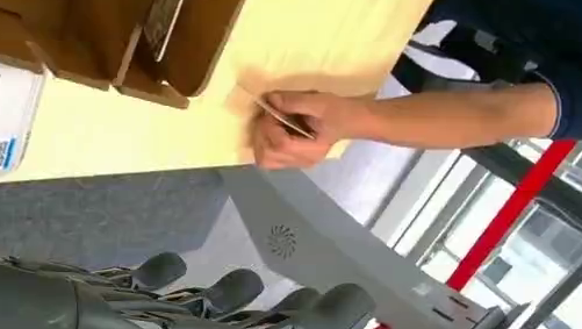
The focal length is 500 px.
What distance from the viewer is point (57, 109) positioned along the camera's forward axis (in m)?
0.319

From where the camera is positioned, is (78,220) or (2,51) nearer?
(2,51)

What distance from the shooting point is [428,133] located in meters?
0.599

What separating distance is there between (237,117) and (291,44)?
0.273 ft

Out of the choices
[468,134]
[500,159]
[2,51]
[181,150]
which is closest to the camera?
[2,51]

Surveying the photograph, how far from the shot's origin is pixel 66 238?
1.489 m

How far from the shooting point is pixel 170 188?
5.576 ft

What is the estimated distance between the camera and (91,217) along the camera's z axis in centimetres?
150.8

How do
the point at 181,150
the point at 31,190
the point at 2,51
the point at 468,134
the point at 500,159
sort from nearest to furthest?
1. the point at 2,51
2. the point at 181,150
3. the point at 468,134
4. the point at 31,190
5. the point at 500,159

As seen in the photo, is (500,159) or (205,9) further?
(500,159)

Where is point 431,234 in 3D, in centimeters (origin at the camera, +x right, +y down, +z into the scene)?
(103.1, 51.8, 389.4)

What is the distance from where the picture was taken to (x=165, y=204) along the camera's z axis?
1.739 meters

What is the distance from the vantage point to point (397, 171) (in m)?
3.135

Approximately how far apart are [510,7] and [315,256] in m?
0.740

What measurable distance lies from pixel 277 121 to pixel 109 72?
31.2 cm

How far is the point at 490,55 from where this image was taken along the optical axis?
1.149 meters

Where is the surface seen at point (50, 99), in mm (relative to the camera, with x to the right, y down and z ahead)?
(-156, -42, 310)

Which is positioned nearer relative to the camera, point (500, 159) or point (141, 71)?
point (141, 71)

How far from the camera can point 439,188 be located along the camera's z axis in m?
3.466

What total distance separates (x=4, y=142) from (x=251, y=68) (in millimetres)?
224

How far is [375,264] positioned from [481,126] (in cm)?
68.0

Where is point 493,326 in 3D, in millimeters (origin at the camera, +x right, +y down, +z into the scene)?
(433, 350, 1147)

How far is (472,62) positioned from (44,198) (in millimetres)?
1138
